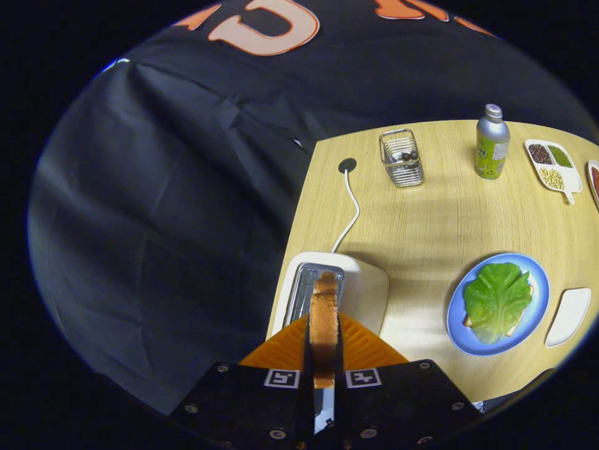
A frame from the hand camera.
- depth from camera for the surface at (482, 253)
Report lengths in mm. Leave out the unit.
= 249
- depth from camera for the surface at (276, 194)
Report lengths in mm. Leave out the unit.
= 901
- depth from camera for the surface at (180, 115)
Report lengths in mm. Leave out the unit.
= 591
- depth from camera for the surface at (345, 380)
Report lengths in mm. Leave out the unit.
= 56
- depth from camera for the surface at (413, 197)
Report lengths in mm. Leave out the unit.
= 381
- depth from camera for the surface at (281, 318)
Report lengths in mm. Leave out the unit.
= 279
